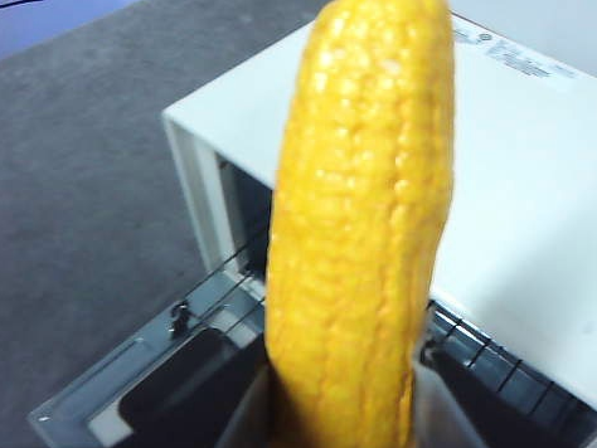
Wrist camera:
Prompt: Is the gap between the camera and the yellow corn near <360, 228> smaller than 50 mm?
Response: no

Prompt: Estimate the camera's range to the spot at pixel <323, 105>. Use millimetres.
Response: 98

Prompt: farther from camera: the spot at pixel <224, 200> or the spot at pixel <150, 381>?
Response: spot at pixel <150, 381>

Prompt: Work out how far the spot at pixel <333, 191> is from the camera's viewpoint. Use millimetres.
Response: 99

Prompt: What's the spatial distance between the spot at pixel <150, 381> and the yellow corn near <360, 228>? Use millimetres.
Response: 387

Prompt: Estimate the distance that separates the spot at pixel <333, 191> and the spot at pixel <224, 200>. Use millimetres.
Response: 292

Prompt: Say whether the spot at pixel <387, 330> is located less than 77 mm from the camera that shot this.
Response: no

